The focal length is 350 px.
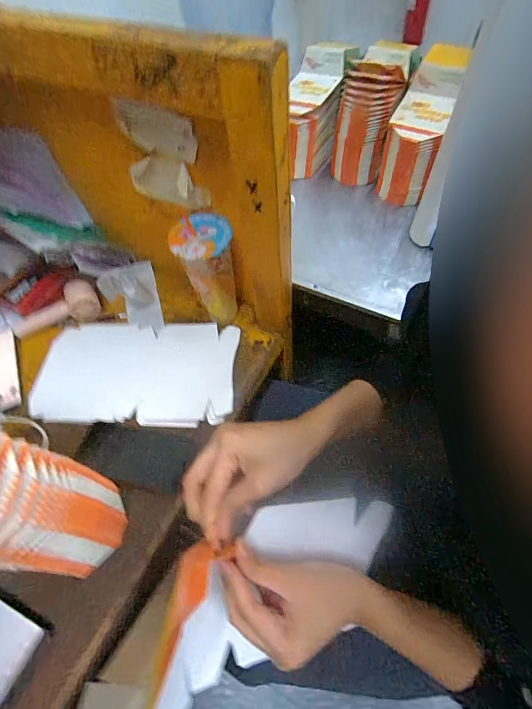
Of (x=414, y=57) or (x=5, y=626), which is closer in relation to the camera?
(x=5, y=626)

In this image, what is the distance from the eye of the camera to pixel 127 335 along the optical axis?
622mm

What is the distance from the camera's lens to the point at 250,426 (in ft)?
1.02

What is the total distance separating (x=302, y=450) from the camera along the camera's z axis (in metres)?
0.31

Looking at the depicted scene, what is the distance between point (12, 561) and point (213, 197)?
18.21 inches

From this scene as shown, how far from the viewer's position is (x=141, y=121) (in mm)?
421

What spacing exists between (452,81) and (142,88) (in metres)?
0.63

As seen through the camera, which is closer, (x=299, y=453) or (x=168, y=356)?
(x=299, y=453)

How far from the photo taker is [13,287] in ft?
2.01

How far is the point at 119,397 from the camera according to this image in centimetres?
55.0

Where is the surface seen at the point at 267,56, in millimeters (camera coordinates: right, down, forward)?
(1, -247, 290)

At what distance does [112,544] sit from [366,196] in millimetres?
831

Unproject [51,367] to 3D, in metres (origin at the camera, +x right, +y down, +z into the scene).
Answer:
(-0.367, 0.022, 0.599)

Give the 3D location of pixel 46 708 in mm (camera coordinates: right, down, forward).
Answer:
(-237, 384, 380)

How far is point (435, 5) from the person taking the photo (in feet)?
5.67

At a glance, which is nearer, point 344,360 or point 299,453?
point 299,453

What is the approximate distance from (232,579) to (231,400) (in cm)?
28.3

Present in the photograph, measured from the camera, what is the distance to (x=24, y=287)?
61.9 centimetres

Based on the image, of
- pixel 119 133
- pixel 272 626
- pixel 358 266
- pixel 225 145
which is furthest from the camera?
pixel 358 266

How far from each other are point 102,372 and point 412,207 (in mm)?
716

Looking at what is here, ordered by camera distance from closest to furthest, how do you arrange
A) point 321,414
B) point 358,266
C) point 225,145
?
point 321,414 → point 225,145 → point 358,266

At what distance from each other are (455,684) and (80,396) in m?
0.56

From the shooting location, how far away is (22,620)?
0.40m
